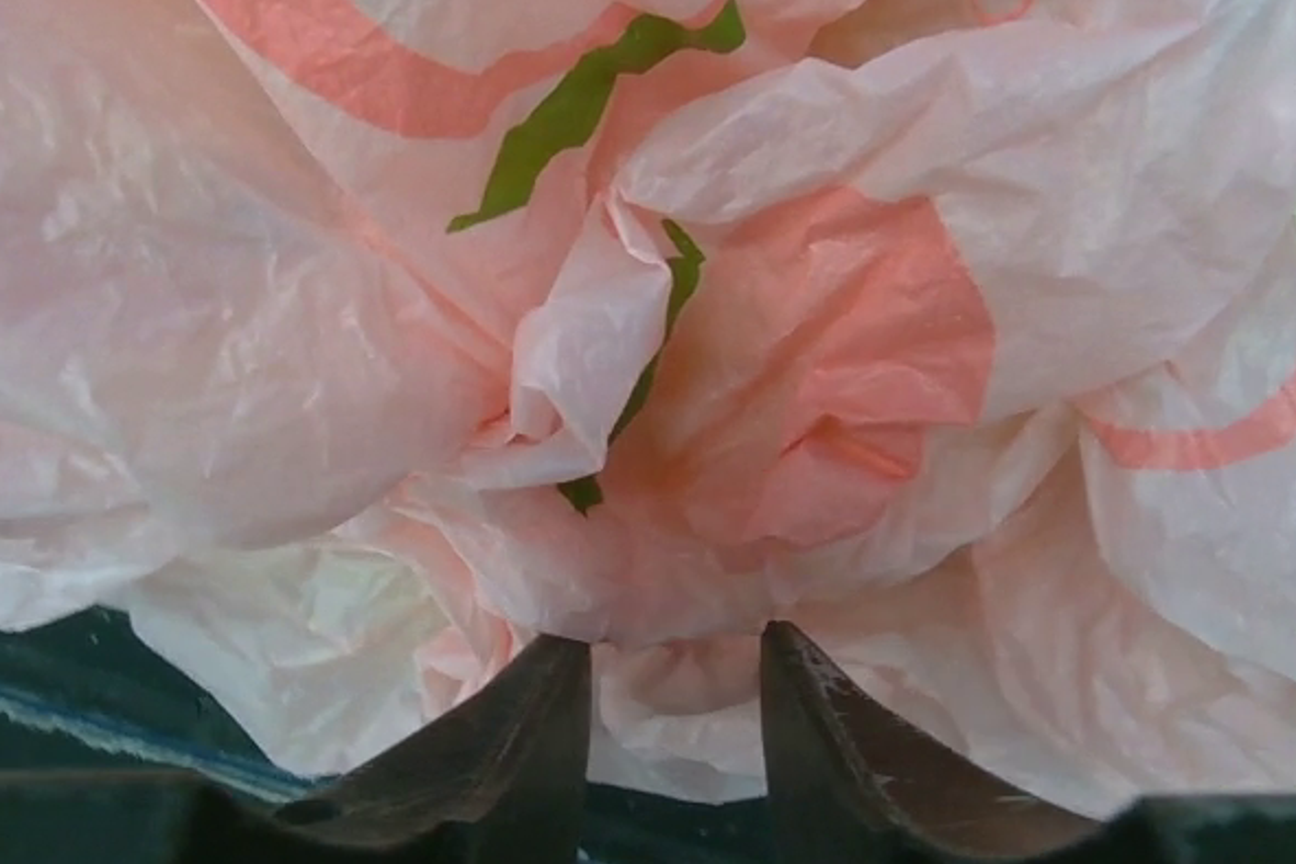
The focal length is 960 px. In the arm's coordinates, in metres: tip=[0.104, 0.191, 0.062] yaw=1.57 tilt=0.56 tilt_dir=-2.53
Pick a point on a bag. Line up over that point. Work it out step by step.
Bag: at (382, 305)
Spot straight below the gripper: (677, 651)
Offset right in the picture ≈ -0.030 m
Offset up in the picture ≈ 0.056 m
Picture right, in the arm's axes = (cos(yaw), sin(yaw)) = (cos(1.57), sin(1.57)) = (0.001, 1.000)
Picture up, in the arm's axes = (-sin(yaw), cos(yaw)) = (-1.000, 0.001)
Move = offset right × picture right + offset up × picture up = -0.030 × (0.001, 1.000) + 0.056 × (-1.000, 0.001) = (-0.056, -0.030) m
Target = tip + move = (0.104, 0.191) + (-0.056, -0.030) = (0.048, 0.161) m
Distance to move = √((-0.056)² + (-0.030)²) = 0.064 m
Already lined up (within 0.02 m)? 0.064 ≥ 0.02, so no
